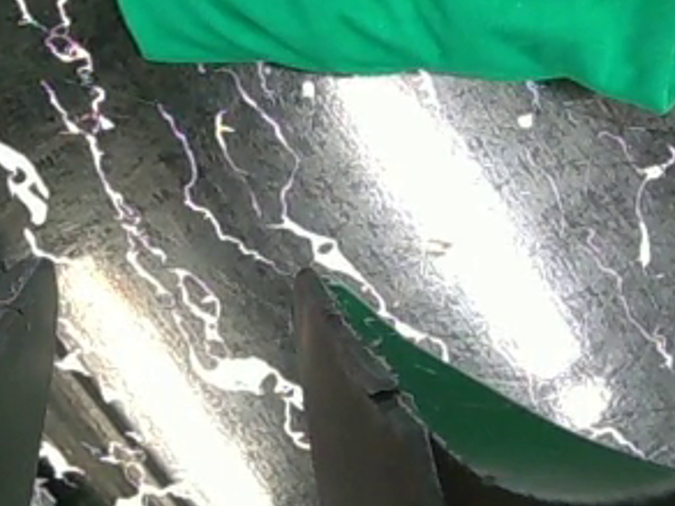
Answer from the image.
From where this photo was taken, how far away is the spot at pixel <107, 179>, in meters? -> I'd say 0.361 meters.
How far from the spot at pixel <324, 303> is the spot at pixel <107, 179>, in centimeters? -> Roughly 24.7 centimeters in a straight line.
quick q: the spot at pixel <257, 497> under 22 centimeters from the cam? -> no
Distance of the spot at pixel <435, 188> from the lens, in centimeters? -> That's 38.4 centimeters.
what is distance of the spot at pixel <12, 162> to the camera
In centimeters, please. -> Close to 35.4 centimeters.
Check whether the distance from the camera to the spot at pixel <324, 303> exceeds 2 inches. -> yes
